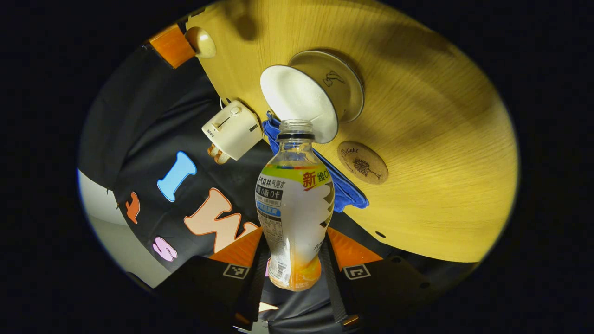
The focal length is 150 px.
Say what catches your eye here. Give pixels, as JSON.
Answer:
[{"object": "white teacup", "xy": [299, 99]}, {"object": "clear water bottle", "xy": [293, 208]}, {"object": "round cork coaster", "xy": [363, 162]}]

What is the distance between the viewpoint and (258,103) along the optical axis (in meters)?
0.330

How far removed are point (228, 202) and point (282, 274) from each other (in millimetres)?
600

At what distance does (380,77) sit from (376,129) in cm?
6.8

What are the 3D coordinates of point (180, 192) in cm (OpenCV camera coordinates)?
(-59.3, 12.9, 57.8)

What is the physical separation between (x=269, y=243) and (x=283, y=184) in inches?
2.24

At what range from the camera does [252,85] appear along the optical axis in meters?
0.266

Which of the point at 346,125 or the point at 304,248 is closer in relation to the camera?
the point at 304,248

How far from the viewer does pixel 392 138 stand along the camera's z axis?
0.426 ft

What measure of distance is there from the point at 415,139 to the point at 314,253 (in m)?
0.146

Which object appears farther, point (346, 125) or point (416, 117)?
point (346, 125)

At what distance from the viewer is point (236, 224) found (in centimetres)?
59.0

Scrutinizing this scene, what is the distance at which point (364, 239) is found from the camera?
62.6 centimetres

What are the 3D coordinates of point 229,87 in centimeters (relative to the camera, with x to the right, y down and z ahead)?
(-21.8, -30.0, 37.0)

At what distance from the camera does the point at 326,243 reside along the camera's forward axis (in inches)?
3.84

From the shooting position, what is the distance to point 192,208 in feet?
1.941

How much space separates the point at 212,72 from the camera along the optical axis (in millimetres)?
348

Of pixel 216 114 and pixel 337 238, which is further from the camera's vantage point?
pixel 216 114
